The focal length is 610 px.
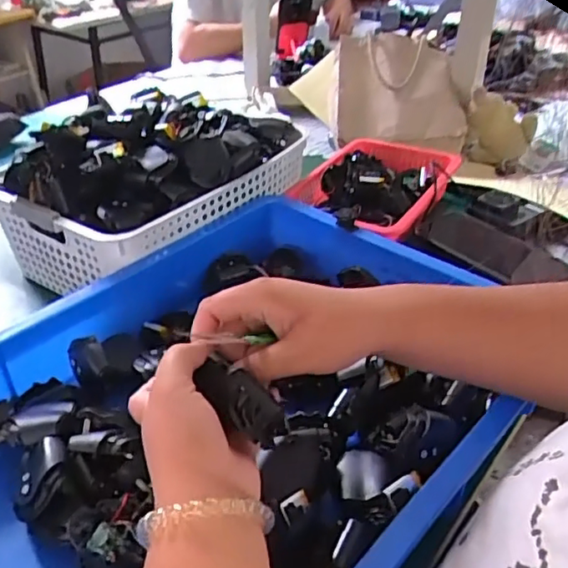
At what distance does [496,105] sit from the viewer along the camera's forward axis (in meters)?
1.00

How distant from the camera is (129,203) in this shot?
0.67 m

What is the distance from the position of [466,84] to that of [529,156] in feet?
0.52

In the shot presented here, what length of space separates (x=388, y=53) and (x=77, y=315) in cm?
69.7

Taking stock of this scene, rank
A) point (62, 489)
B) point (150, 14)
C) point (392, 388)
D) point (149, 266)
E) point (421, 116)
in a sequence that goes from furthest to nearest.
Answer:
point (150, 14) → point (421, 116) → point (149, 266) → point (392, 388) → point (62, 489)

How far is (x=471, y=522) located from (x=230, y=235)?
0.40 meters

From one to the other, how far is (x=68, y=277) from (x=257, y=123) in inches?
12.26

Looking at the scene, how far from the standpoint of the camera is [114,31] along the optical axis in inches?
93.63

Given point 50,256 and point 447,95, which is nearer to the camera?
point 50,256

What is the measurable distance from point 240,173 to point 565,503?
49.7 centimetres

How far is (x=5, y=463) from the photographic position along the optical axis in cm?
50.0

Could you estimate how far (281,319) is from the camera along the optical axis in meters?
0.38

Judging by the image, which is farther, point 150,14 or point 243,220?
point 150,14

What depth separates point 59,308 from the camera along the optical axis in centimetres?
54.5

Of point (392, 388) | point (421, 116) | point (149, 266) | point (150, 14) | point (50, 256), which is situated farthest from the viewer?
point (150, 14)

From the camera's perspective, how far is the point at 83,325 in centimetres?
57.0

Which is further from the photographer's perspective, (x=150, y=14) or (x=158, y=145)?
(x=150, y=14)

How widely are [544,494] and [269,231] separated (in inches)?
17.51

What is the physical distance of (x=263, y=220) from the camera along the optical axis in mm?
689

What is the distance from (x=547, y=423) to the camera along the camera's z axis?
440mm

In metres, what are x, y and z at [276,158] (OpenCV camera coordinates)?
(-0.010, -0.155, 0.746)

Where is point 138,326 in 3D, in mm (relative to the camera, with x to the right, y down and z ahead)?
(-147, 43, 612)

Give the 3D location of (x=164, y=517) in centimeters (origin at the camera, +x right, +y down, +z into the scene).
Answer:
(-5.7, 11.1, 28.7)
